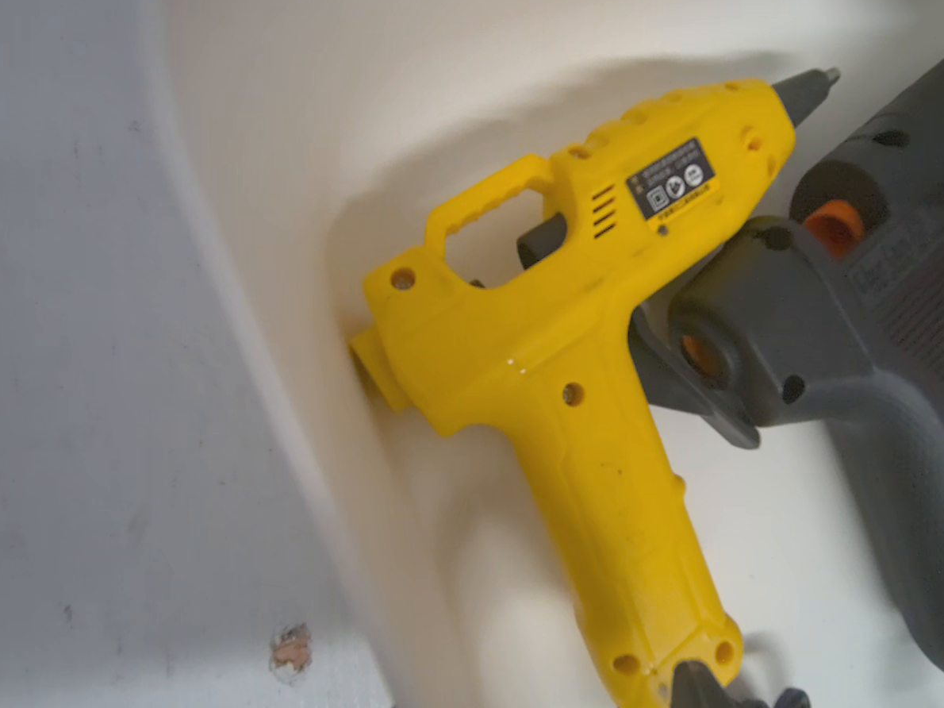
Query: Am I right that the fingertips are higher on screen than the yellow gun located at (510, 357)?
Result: Nope
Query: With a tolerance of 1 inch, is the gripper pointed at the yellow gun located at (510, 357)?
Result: Nope
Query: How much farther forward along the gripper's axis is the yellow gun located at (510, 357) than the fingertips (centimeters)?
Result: 2.7 centimeters
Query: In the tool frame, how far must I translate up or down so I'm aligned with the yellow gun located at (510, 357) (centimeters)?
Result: 4.2 centimeters up
